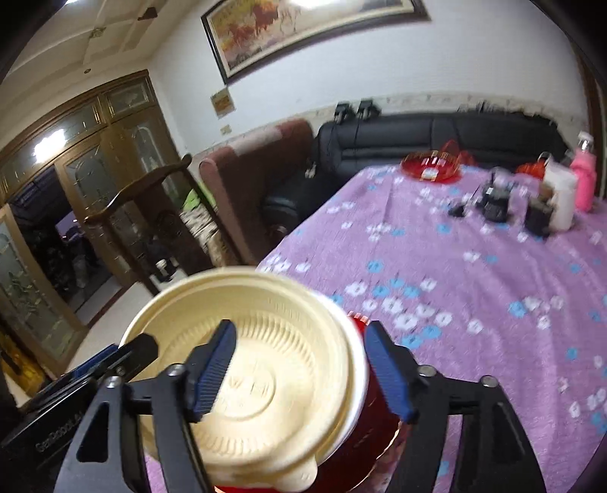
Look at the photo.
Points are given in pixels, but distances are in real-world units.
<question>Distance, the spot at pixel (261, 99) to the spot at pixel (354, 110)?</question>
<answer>About 0.92 meters apart.</answer>
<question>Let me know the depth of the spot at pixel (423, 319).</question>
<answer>Estimated at 0.23 meters.</answer>
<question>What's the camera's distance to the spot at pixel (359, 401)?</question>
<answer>The depth is 0.10 meters.</answer>
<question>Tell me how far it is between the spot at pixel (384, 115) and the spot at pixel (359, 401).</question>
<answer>The distance is about 1.76 meters.</answer>
